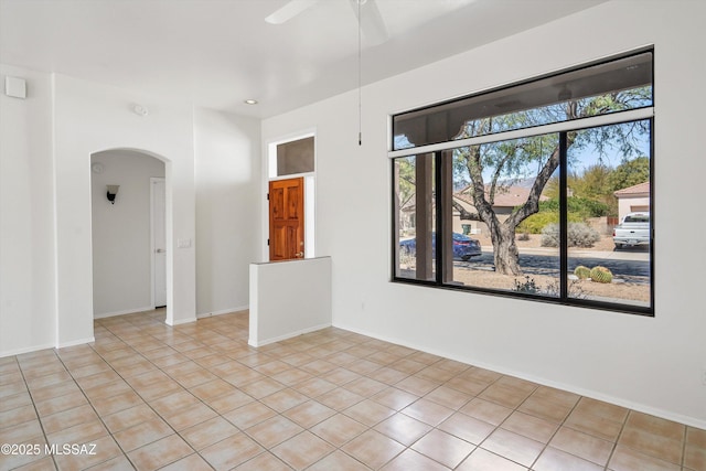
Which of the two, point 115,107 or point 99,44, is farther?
point 115,107

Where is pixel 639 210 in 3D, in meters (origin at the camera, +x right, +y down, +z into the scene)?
(2.13, -0.19, 2.91)

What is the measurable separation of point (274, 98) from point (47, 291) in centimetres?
347

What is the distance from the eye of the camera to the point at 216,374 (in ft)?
11.8

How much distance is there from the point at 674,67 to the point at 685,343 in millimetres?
1890

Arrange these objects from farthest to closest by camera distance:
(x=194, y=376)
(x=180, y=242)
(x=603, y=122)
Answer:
(x=180, y=242), (x=194, y=376), (x=603, y=122)

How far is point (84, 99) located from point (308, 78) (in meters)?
2.56

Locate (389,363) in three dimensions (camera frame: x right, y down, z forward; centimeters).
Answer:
(37, 127, 387)

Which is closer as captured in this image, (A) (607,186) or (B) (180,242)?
(A) (607,186)

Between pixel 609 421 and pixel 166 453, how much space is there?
2927 mm

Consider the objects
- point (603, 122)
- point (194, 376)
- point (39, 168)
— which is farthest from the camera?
point (39, 168)

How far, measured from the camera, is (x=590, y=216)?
3148mm

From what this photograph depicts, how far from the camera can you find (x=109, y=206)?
5.60 m

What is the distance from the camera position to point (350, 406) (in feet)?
9.77

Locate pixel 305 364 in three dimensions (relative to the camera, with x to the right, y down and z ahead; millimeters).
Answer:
(-472, 1270, 3844)

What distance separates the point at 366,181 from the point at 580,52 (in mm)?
2436

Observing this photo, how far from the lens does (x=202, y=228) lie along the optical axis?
5684 mm

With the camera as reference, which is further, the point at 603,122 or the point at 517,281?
the point at 517,281

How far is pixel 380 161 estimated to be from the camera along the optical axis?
4578 millimetres

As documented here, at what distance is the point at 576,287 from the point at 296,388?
8.13 ft

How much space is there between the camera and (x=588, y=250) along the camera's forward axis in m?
3.17

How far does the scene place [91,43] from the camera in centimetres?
354

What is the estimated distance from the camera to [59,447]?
243cm
